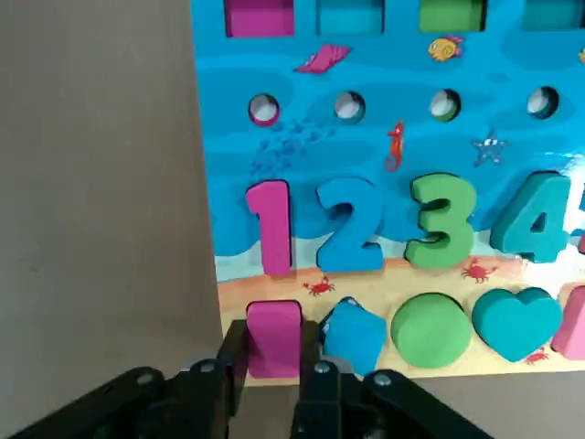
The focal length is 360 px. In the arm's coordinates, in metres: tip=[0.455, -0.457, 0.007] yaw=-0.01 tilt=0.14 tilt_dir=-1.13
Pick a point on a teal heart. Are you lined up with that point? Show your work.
Teal heart: at (515, 324)
Spot straight below the gripper: (275, 339)
Offset right in the picture ≈ 0.106 m
Offset up in the picture ≈ 0.005 m
Picture right, in the arm's axes = (cos(yaw), sin(yaw)) = (cos(-0.01), sin(-0.01)) = (1.000, -0.010)
Picture up, in the arm's axes = (-sin(yaw), cos(yaw)) = (0.010, 1.000)
Move = offset right * picture right + offset up * picture up = 0.106 * (1.000, -0.010) + 0.005 * (0.010, 1.000) = (0.106, 0.004) m
Goal = tip + move = (0.455, -0.457) + (0.106, 0.004) = (0.561, -0.453) m
Distance to move = sqrt(0.106^2 + 0.004^2) = 0.106 m
Lined up (within 0.02 m)? 0.106 >= 0.02, so no
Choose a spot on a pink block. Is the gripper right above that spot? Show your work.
Pink block: at (275, 320)
Spot straight below the gripper: (275, 339)
Offset right in the picture ≈ 0.001 m
Offset up in the picture ≈ 0.016 m
Picture right, in the arm's axes = (cos(yaw), sin(yaw)) = (cos(-0.01), sin(-0.01)) = (1.000, -0.010)
Picture up, in the arm's axes = (-sin(yaw), cos(yaw)) = (0.010, 1.000)
Move = offset right * picture right + offset up * picture up = 0.001 * (1.000, -0.010) + 0.016 * (0.010, 1.000) = (0.001, 0.016) m
Goal = tip + move = (0.455, -0.457) + (0.001, 0.016) = (0.456, -0.441) m
Distance to move = sqrt(0.001^2 + 0.016^2) = 0.016 m
Lined up (within 0.02 m)? 0.016 < 0.02, so yes
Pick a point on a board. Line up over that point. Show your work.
Board: at (395, 150)
Spot straight below the gripper: (275, 339)
Offset right in the picture ≈ 0.048 m
Offset up in the picture ≈ 0.080 m
Picture right, in the arm's axes = (cos(yaw), sin(yaw)) = (cos(-0.01), sin(-0.01)) = (1.000, -0.010)
Picture up, in the arm's axes = (-sin(yaw), cos(yaw)) = (0.010, 1.000)
Move = offset right * picture right + offset up * picture up = 0.048 * (1.000, -0.010) + 0.080 * (0.010, 1.000) = (0.049, 0.080) m
Goal = tip + move = (0.455, -0.457) + (0.049, 0.080) = (0.504, -0.377) m
Distance to move = sqrt(0.049^2 + 0.080^2) = 0.094 m
Lined up before moving (within 0.02 m)? 0.094 >= 0.02, so no
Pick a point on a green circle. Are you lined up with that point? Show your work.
Green circle: at (431, 326)
Spot straight below the gripper: (275, 339)
Offset right in the picture ≈ 0.068 m
Offset up in the picture ≈ 0.006 m
Picture right, in the arm's axes = (cos(yaw), sin(yaw)) = (cos(-0.01), sin(-0.01)) = (1.000, -0.010)
Picture up, in the arm's axes = (-sin(yaw), cos(yaw)) = (0.010, 1.000)
Move = offset right * picture right + offset up * picture up = 0.068 * (1.000, -0.010) + 0.006 * (0.010, 1.000) = (0.068, 0.005) m
Goal = tip + move = (0.455, -0.457) + (0.068, 0.005) = (0.523, -0.452) m
Distance to move = sqrt(0.068^2 + 0.005^2) = 0.068 m
Lined up (within 0.02 m)? 0.068 >= 0.02, so no
